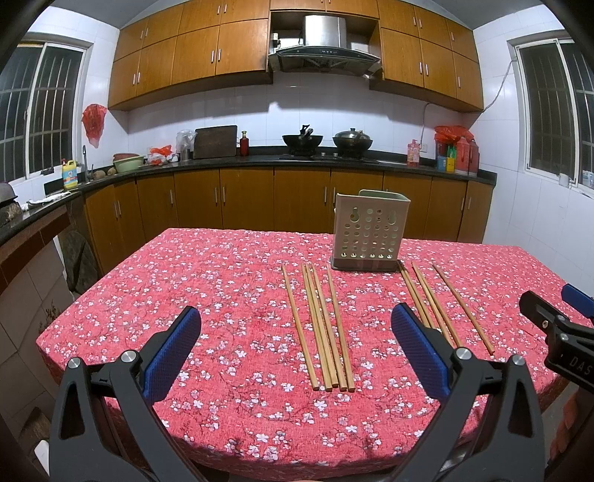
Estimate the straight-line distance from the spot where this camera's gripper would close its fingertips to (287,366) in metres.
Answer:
0.140

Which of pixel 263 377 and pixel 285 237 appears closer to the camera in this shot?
pixel 263 377

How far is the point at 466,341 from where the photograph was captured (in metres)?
0.231

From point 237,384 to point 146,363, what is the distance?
0.168m

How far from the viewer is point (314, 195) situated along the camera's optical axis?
60.34 inches

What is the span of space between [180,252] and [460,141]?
2.239 meters

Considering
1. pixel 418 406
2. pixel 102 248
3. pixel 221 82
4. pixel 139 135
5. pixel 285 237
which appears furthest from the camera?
pixel 139 135

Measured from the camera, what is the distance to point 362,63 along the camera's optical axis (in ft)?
4.416

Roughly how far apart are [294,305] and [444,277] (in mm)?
307

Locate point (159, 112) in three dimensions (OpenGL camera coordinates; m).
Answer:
(-1.401, 1.316, -1.764)

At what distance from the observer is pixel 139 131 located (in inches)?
71.79

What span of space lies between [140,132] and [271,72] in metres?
1.503

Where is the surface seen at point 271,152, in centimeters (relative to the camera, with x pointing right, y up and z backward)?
(-21.9, 79.2, -195.2)

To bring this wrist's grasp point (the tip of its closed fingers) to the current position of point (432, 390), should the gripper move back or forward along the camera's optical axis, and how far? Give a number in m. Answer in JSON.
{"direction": "back", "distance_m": 0.070}

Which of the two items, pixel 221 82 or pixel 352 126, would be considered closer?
pixel 221 82

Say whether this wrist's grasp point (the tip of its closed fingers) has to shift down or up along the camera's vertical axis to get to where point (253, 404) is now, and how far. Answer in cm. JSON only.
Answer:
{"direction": "down", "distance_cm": 12.2}

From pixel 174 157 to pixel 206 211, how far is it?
82.7 centimetres

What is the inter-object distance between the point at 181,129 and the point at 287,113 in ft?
3.437

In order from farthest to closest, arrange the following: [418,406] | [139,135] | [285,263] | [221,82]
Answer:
[139,135]
[221,82]
[285,263]
[418,406]

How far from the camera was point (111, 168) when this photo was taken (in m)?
1.603

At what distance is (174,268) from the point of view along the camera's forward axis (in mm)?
401

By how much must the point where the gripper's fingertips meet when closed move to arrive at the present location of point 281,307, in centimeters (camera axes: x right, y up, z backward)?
(-2.0, -6.1, -19.1)

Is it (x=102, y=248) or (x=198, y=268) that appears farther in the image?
(x=102, y=248)

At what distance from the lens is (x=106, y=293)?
29.7cm

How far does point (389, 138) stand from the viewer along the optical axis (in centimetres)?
187.6

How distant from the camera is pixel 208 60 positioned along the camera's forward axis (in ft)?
4.256

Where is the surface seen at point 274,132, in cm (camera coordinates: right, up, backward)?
(-19.1, 97.3, -188.3)
